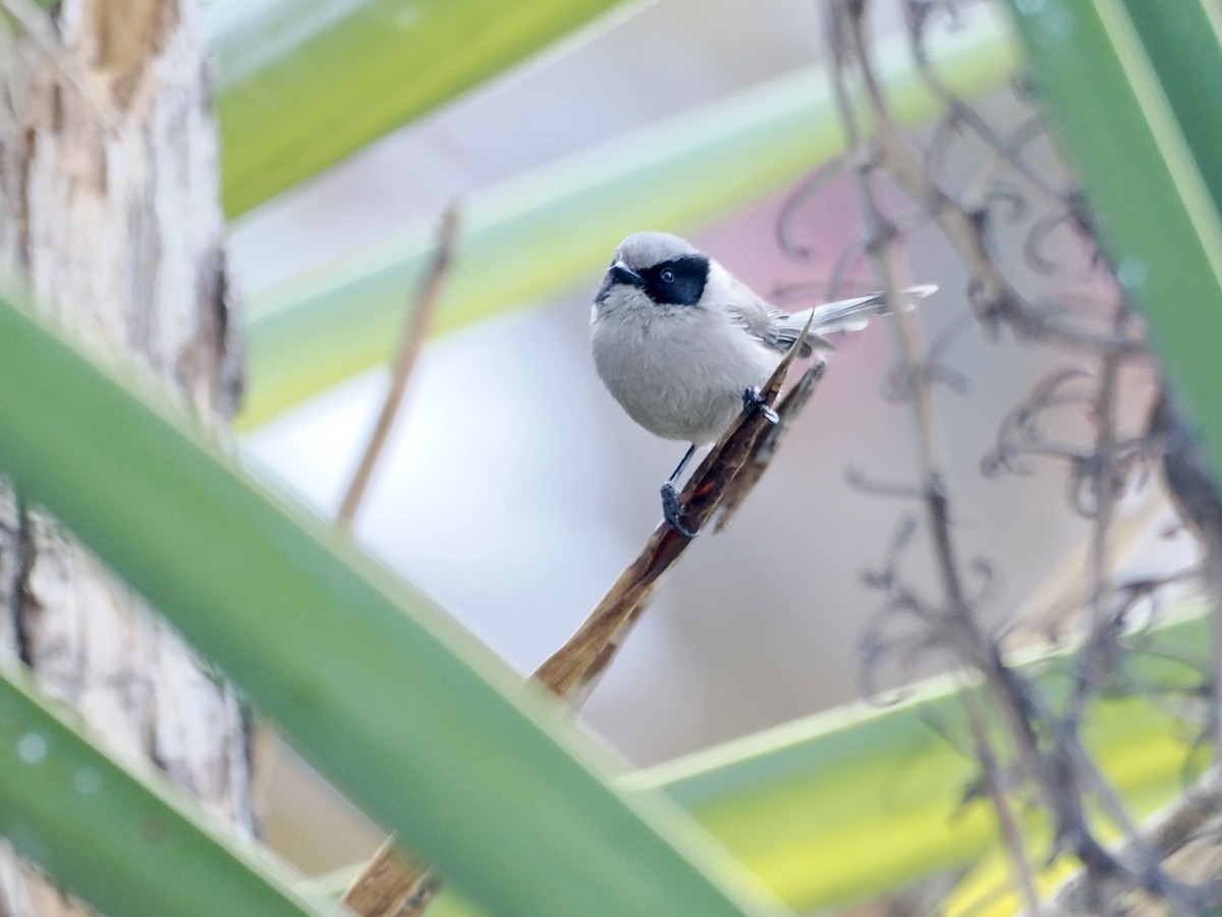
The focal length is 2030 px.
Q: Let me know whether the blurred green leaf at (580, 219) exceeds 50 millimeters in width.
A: no
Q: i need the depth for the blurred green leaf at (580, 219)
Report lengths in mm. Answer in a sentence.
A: The distance between the lens and the blurred green leaf at (580, 219) is 549 millimeters.
